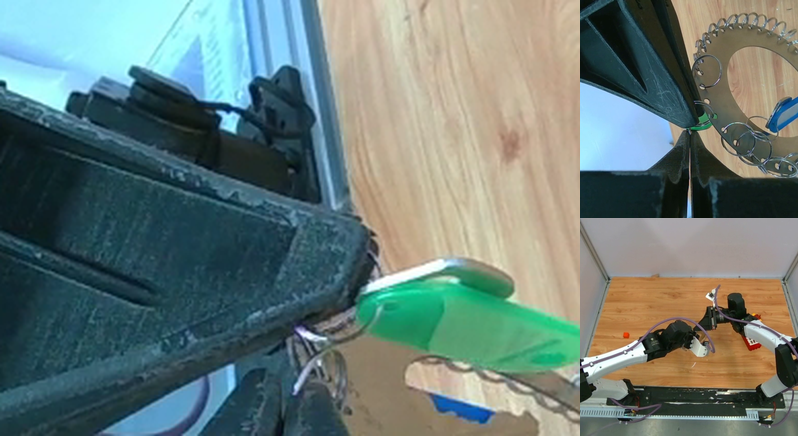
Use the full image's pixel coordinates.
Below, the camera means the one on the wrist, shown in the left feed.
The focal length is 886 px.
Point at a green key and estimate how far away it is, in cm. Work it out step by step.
Position in the image: (469, 326)
Opposite edges: (462, 365), (490, 268)
Size in the image = √((490 − 462)² + (365 − 268)²) = 101 px
True size ≈ 1.8 cm
Depth = focal length × true size / size in the image = 886 × 1.8 / 101 = 15.8 cm
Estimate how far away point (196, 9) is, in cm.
79.0
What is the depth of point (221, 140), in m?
0.522
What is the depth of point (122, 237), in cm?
15.5
